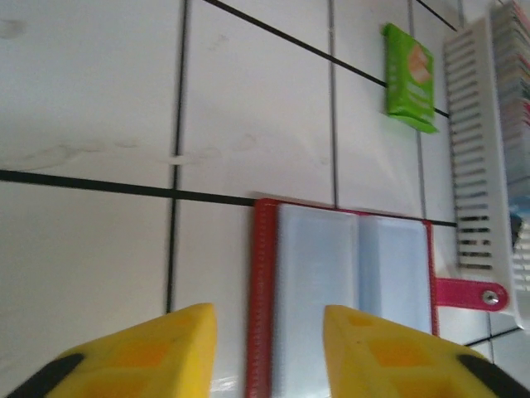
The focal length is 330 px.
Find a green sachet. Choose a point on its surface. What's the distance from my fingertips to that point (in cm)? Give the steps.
Where the fingertips would meet: at (268, 320), depth ≈ 9.4 cm
Green sachet: at (409, 61), depth ≈ 24.0 cm
Forward = object depth - fingertip depth = 24.0 - 9.4 = 14.6 cm
Right of the fingertips ≈ 10.7 cm
Down from the fingertips ≈ -13.7 cm
Distance = √(forward² + right² + down²) = √(14.6² + 10.7² + (-13.7)²) = 22.7 cm
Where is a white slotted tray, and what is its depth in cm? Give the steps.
Position in the image: (477, 155)
Edge pixels: (452, 181), (505, 173)
Apparent span = √((505 - 452)² + (181 - 173)²) = 54 px
True span ≈ 4.1 cm
Distance = focal length × true span / apparent span = 330 × 4.1 / 54 = 25.1 cm
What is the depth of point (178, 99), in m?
0.15
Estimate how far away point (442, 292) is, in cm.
24.9
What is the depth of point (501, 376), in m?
0.06
